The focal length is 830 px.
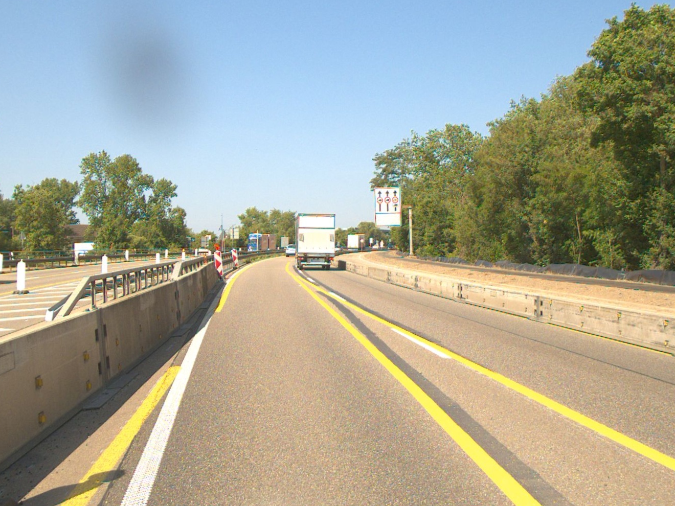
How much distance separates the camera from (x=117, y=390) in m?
8.91

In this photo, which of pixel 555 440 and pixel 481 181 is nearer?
pixel 555 440

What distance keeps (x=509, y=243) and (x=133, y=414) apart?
48428 millimetres

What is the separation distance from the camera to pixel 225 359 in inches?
440

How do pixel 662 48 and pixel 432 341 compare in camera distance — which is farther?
pixel 662 48

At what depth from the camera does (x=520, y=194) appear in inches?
1933

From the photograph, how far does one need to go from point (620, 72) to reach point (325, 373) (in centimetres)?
2615

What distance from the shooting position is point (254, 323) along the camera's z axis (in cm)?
1641

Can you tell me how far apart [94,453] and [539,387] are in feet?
16.7

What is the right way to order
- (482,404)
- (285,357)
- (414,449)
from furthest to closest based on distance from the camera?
(285,357) > (482,404) > (414,449)

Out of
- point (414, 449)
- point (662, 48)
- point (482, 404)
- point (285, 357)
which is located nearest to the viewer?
point (414, 449)

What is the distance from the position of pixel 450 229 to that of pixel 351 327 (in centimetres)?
6416

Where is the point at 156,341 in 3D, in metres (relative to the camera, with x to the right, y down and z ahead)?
(-2.66, 1.25, 12.07)

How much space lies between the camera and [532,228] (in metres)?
47.5

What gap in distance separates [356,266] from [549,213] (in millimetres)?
10703

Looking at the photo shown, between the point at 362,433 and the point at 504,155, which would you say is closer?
the point at 362,433

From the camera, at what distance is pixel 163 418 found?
7364 mm

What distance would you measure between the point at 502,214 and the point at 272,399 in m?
48.9

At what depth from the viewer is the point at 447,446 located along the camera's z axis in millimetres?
6540

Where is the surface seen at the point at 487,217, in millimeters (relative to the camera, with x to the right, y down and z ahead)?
(9768, -2216, 54279)

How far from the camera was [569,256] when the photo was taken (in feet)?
148

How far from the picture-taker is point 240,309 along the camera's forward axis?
20096 millimetres

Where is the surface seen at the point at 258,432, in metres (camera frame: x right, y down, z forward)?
(-0.66, 1.43, 6.90)
